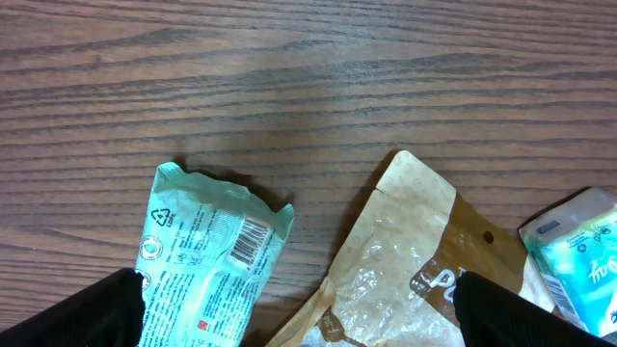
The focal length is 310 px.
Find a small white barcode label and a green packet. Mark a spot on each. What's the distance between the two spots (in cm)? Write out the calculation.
Small white barcode label: pixel (255, 229), depth ≈ 16.8 cm
Green packet: pixel (215, 232), depth ≈ 16.6 cm
Gap in the image plane ≈ 2.1 cm
Depth gap = 16.8 - 16.6 = 0.2 cm
Total distance = sqrt(gap in the image plane^2 + depth gap^2) = sqrt(2.1^2 + 0.2^2) = 2.1 cm
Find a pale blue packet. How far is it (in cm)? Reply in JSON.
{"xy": [569, 236], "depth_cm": 16.7}
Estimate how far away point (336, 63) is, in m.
0.17
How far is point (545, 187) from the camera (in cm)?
18.7
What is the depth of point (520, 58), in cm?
17.0
